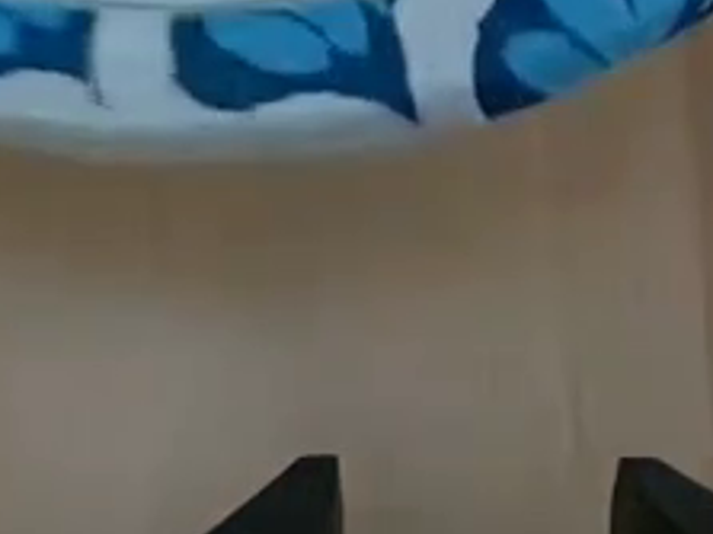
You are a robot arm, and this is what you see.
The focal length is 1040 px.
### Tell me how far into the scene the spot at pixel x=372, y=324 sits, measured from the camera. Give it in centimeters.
around 13.3 cm

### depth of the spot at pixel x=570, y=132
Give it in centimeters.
around 14.0 cm

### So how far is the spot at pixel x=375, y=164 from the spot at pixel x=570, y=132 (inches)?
around 1.1 in

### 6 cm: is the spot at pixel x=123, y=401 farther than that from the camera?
yes

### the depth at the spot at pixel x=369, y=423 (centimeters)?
around 13.0 cm

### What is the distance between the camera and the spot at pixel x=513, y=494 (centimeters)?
around 12.9 cm

